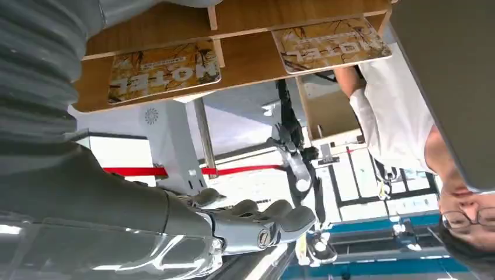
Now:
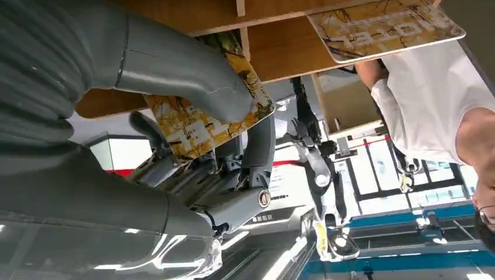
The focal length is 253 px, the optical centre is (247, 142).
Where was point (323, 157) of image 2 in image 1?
[304, 162]
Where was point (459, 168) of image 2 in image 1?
[434, 178]
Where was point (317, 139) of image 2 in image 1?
[300, 144]
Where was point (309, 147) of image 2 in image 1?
[291, 152]
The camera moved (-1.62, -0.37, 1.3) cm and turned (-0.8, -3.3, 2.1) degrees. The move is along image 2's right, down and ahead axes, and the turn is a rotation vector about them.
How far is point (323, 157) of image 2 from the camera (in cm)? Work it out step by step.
Same point in image 1: (304, 162)
Lens distortion: small
Without the rotation = (304, 162) rotated by (0.8, 3.3, -2.1) degrees = (320, 156)
Parallax in x = 320 - 323 = -3 px, too small to triangulate
Depth by eye ≈ 180.5 cm
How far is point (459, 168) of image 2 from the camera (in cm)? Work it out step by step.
Same point in image 1: (434, 178)
Lens distortion: small
Without the rotation = (434, 178) rotated by (0.8, 3.3, -2.1) degrees = (458, 169)
Parallax in x = 458 - 459 = -1 px, too small to triangulate
Depth by eye ≈ 675.3 cm
